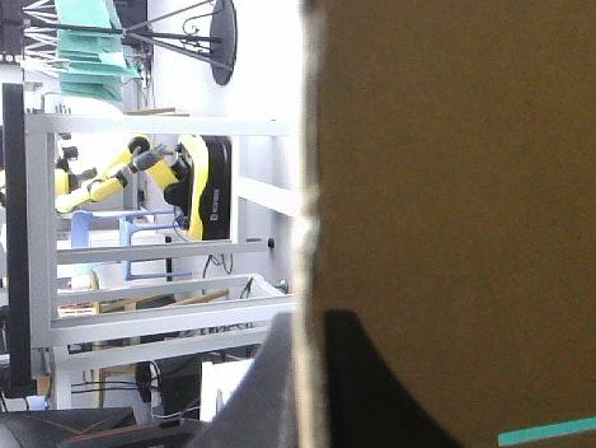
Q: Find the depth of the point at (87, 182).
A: 379.5 centimeters from the camera.
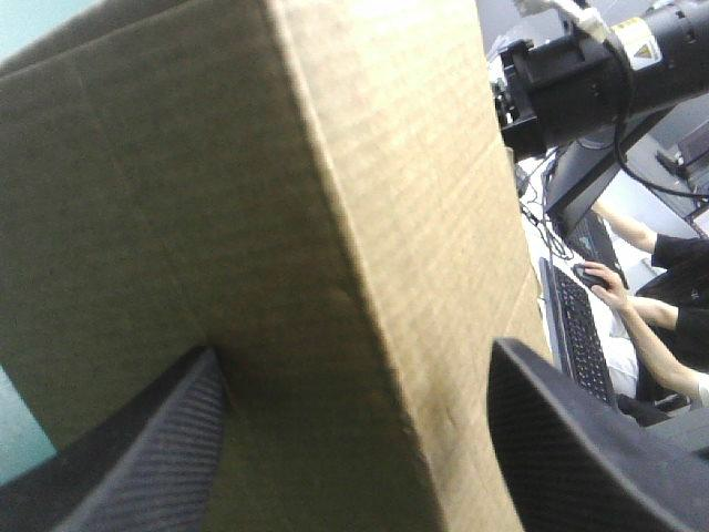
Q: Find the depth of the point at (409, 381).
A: 10.8 centimeters from the camera.
